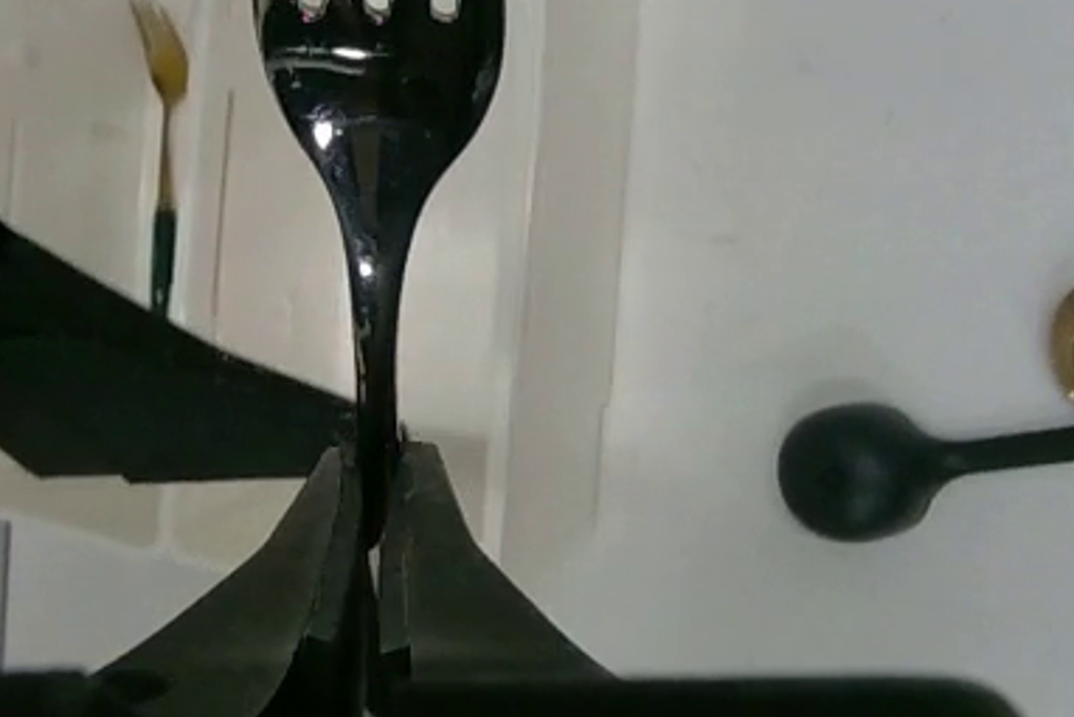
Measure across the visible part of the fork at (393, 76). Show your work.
Actual size ~ 2.4 cm
Edge pixels: (277, 96), (501, 58)
Size in pixels = sqrt((501 - 277)**2 + (96 - 58)**2) = 227 px
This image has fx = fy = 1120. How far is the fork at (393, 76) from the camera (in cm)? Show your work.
Depth = focal length * actual size / size in pixels = 1120 * 2.4 / 227 = 11.8 cm
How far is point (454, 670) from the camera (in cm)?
7.7
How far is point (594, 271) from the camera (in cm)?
39.2
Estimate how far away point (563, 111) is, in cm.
35.2
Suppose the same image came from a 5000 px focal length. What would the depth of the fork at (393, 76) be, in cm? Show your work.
Depth = focal length * actual size / size in pixels = 5000 * 2.4 / 227 = 52.9 cm
